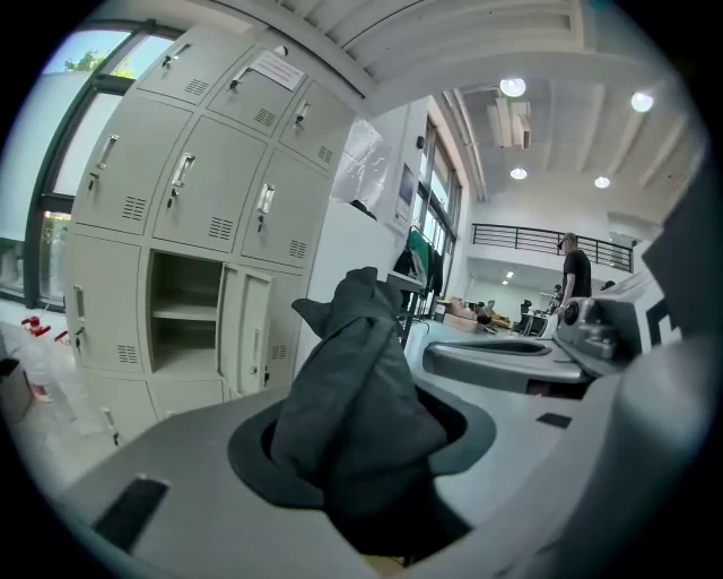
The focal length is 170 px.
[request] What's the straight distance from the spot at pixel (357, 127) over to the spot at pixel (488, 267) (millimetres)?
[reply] Around 5348 mm.
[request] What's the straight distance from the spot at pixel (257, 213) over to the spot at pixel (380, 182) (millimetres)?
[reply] Around 832 mm.
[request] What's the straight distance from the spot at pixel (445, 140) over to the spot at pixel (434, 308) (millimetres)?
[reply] Around 4168 mm.
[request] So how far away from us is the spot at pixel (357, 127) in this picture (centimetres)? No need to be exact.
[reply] Around 79 cm.
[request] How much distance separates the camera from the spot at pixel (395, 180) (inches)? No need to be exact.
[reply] Looks like 66 in.
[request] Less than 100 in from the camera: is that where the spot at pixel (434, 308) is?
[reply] no
